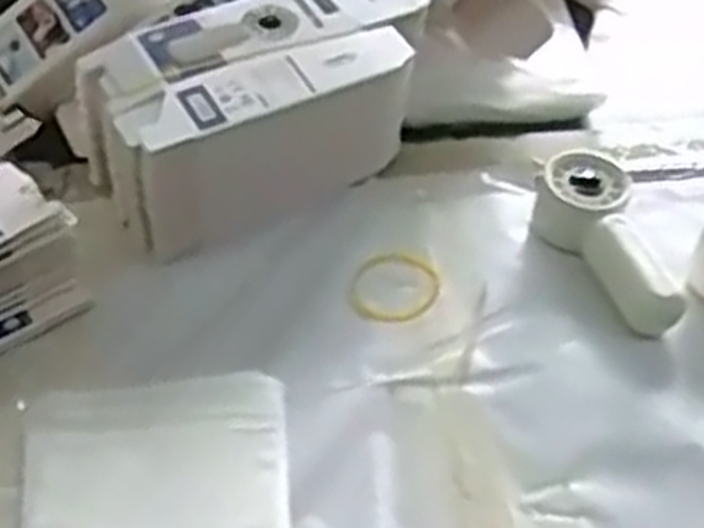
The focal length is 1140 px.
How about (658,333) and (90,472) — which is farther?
(658,333)

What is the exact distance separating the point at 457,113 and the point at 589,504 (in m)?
0.298

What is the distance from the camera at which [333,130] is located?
64.6 centimetres

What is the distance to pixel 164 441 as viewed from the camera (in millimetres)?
528

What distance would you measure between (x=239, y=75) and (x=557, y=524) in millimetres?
278

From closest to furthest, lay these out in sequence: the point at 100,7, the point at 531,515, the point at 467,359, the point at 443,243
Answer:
the point at 531,515 < the point at 467,359 < the point at 443,243 < the point at 100,7

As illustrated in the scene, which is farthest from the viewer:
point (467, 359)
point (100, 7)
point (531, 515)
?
point (100, 7)

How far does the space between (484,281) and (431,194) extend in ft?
0.262

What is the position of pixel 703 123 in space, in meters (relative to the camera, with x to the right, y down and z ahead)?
(0.223, -0.089, 0.739)

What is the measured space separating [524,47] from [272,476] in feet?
1.126

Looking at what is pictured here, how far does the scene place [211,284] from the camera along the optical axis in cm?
60.6

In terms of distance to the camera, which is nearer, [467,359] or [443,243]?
[467,359]

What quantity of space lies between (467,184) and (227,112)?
155 millimetres

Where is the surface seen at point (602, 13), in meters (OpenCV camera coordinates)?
(0.175, -0.176, 0.816)

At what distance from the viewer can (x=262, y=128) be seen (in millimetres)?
622

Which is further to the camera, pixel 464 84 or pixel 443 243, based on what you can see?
pixel 464 84

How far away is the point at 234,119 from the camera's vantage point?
585 mm

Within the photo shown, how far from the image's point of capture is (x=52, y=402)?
1.790ft

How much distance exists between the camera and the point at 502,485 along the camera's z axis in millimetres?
508

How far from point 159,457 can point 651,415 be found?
0.752 ft

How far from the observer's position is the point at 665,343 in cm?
56.5

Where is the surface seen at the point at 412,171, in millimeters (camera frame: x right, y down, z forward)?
(35, -54, 669)

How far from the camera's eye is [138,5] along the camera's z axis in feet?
2.262
